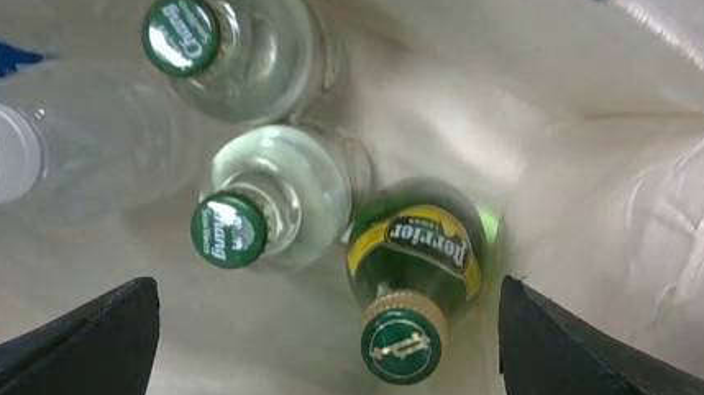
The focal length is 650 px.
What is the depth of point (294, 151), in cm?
27.0
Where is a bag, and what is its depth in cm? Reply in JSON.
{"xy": [657, 135], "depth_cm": 18.8}
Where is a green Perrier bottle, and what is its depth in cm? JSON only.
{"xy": [417, 256], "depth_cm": 24.4}
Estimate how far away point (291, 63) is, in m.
0.264
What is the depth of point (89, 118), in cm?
23.2
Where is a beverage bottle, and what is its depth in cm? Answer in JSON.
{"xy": [245, 51], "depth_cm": 24.0}
